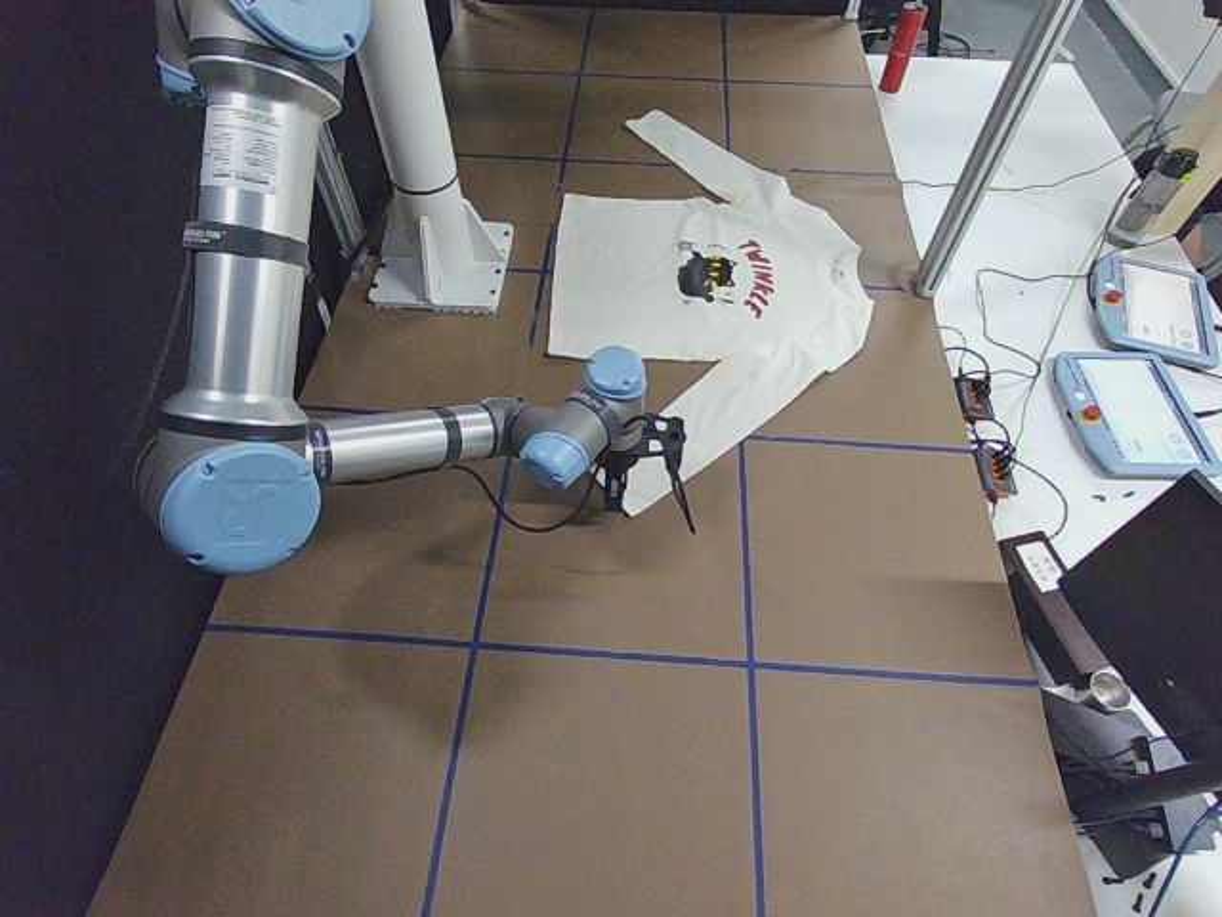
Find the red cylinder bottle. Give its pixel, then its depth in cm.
(907, 29), 194.8 cm
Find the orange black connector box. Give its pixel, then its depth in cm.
(972, 392), 138.0 cm
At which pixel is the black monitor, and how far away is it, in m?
(1152, 593), 0.862 m
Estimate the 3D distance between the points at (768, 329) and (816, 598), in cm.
55.3
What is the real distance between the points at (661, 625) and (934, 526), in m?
0.477
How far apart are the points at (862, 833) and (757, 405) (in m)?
0.682
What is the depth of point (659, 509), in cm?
114.9
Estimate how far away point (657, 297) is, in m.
1.431
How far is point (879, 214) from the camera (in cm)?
159.7
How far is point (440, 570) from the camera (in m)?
1.088
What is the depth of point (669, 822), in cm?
89.0
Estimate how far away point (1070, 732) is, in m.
1.014
